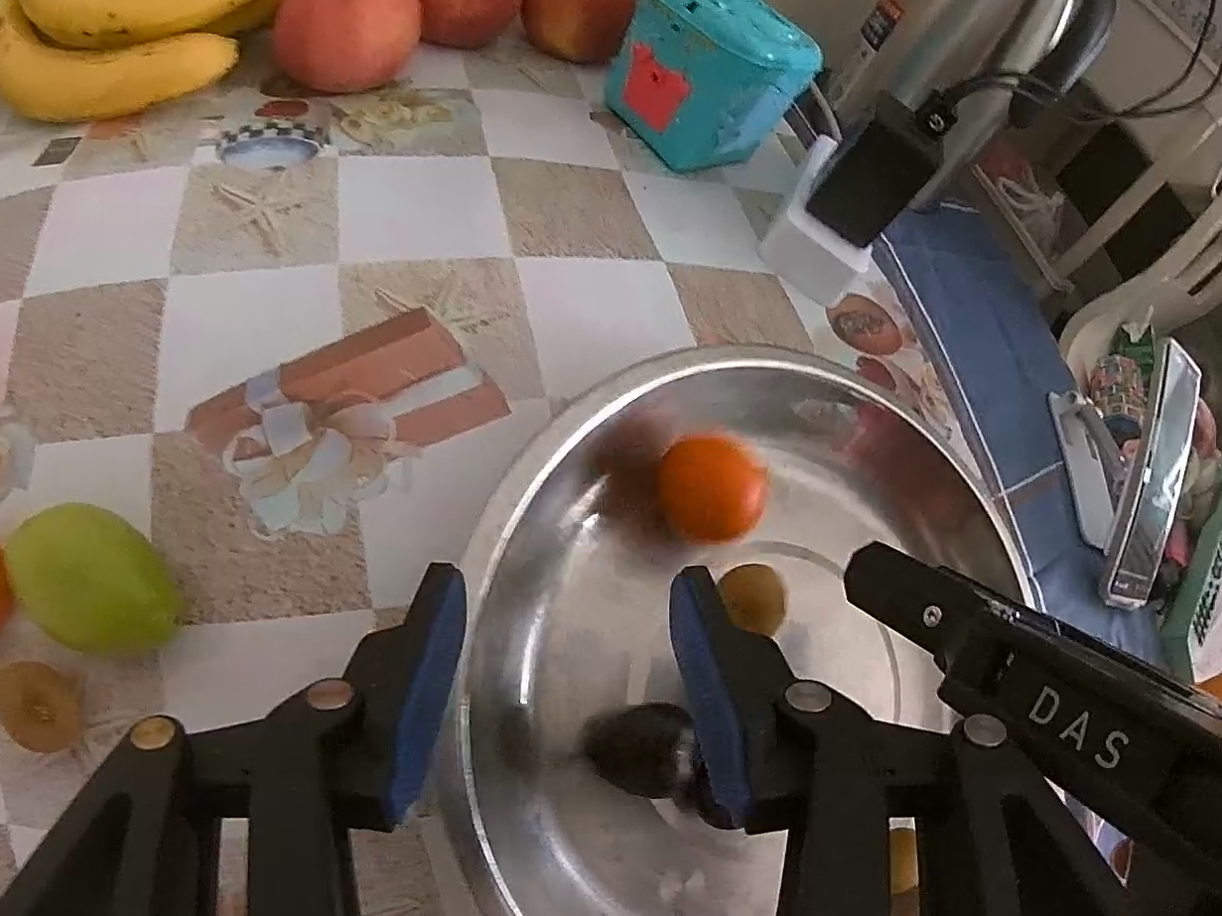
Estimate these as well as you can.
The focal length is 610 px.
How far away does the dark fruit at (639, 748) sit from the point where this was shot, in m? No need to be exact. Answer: Roughly 0.15 m from the viewpoint.
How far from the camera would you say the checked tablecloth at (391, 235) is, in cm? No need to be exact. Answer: The camera is 22 cm from the checked tablecloth at (391, 235).
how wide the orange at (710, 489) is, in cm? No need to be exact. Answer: 3 cm
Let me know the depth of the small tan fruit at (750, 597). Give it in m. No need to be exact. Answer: Its depth is about 0.18 m.
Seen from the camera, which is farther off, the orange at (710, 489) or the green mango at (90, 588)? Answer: It would be the orange.
